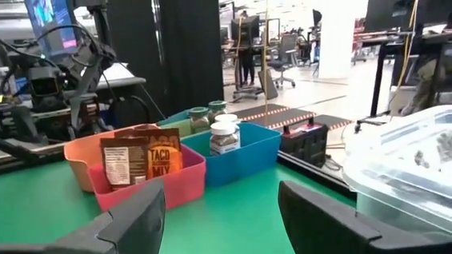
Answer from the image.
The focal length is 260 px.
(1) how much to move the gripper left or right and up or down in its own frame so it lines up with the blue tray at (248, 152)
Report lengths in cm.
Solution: 7.9 right and 12.7 down
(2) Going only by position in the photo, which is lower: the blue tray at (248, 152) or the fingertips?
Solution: the fingertips
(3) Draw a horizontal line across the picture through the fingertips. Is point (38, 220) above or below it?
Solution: below
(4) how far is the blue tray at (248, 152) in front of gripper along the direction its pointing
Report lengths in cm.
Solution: 35.7
